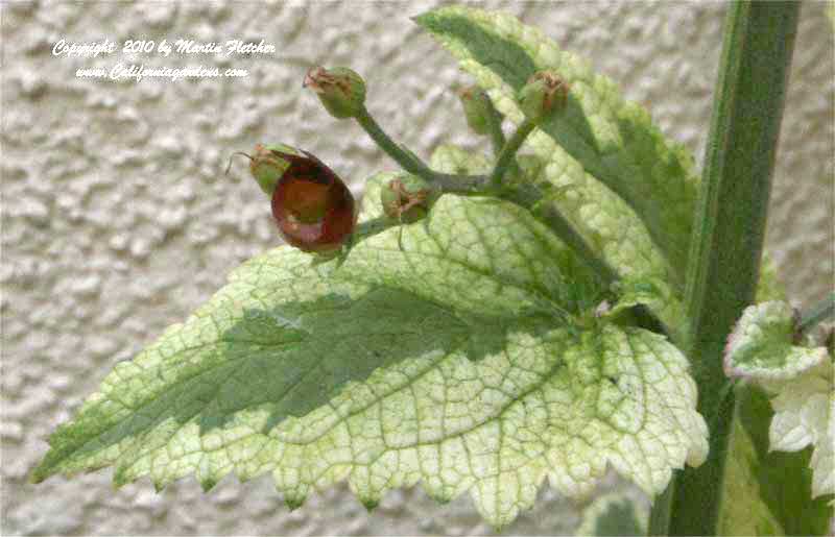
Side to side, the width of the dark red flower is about 1 centimeter.
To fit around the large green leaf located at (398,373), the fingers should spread 4 centimeters.
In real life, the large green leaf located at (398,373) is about 8 centimeters long.
